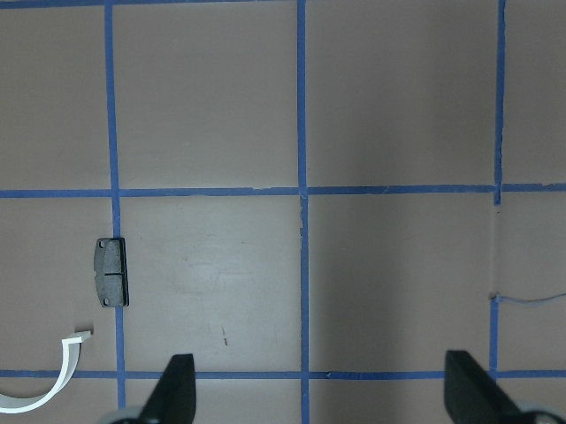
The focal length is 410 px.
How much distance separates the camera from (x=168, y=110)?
20.33 inches

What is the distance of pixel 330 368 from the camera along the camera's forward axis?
1.745 ft

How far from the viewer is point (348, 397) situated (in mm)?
533

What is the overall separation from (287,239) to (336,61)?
231 millimetres

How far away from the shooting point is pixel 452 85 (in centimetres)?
50.7

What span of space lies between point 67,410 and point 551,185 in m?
0.690

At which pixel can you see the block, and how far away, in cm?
(110, 272), 52.1 cm

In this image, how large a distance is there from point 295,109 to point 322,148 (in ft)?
0.193

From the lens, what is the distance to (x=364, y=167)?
515mm

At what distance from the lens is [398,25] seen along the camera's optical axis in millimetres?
504

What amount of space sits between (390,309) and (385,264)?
59mm

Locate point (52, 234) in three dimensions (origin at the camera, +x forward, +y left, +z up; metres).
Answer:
(0.529, 0.300, -0.027)

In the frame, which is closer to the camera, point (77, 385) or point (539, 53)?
point (539, 53)

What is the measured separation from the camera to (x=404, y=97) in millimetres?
509

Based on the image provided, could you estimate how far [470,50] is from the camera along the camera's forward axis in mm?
504

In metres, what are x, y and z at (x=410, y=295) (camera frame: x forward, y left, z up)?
(0.524, -0.160, -0.105)
